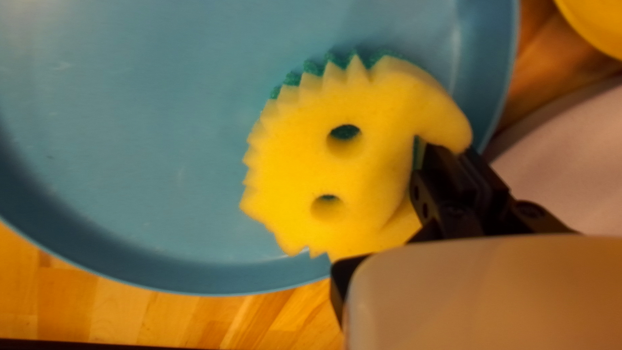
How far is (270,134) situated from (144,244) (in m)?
0.129

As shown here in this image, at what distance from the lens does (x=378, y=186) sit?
0.151 meters

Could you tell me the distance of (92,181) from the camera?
0.604 ft

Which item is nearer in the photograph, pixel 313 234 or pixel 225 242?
pixel 313 234

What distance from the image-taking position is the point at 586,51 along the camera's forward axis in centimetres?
18.6

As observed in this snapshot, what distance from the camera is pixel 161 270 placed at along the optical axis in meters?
0.217

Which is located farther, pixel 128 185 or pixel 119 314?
pixel 119 314

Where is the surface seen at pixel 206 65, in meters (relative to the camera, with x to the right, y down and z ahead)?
(-0.046, -0.049, 0.157)

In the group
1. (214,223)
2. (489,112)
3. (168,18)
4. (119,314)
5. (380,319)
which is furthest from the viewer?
(119,314)

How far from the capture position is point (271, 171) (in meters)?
0.148

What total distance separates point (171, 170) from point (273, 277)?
10.0 centimetres

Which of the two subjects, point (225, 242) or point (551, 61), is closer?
point (551, 61)

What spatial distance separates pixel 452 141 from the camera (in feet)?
0.467

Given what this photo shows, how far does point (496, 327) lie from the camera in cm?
6.1

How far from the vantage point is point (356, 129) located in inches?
5.92

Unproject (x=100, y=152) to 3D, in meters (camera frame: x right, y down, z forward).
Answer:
(-0.106, -0.010, 0.175)

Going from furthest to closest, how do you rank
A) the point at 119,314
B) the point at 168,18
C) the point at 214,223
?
the point at 119,314, the point at 214,223, the point at 168,18

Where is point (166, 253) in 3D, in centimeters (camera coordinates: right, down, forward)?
(-9.1, 5.2, 22.1)

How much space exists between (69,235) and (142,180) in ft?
0.166

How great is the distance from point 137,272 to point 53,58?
4.97 inches

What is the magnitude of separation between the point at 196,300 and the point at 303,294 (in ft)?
0.280

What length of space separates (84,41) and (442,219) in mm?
156

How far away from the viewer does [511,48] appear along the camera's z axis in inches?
5.95
